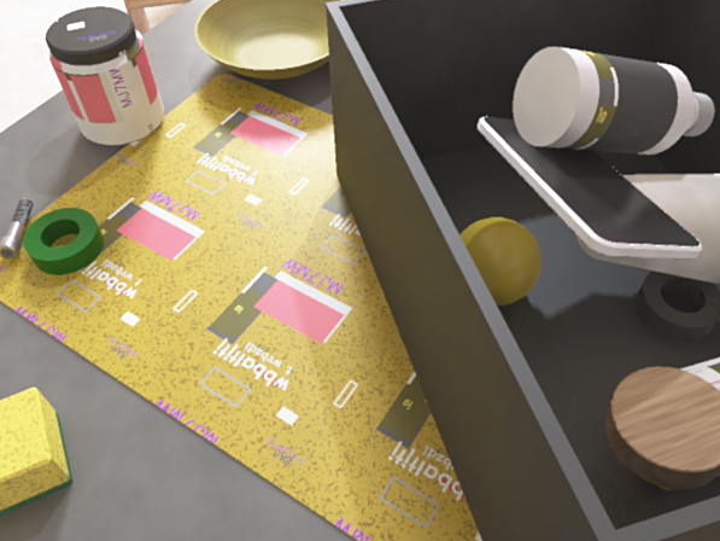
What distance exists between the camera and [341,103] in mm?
502

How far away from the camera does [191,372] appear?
0.477m

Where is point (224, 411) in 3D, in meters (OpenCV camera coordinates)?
(-0.095, 0.099, 0.457)

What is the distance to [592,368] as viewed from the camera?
470mm

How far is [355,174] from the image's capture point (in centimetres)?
51.8

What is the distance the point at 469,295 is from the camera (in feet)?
1.024

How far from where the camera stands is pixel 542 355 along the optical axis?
0.477 meters

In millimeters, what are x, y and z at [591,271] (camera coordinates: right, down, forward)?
(188, 0, 526)

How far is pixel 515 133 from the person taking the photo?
1.410ft

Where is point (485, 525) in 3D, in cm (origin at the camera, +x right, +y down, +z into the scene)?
(7.4, 15.0, 38.4)

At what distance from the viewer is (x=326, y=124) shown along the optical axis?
0.652 meters

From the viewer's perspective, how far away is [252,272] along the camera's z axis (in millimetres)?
535

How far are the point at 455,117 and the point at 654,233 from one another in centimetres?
27.1

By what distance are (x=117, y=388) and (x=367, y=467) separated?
191mm
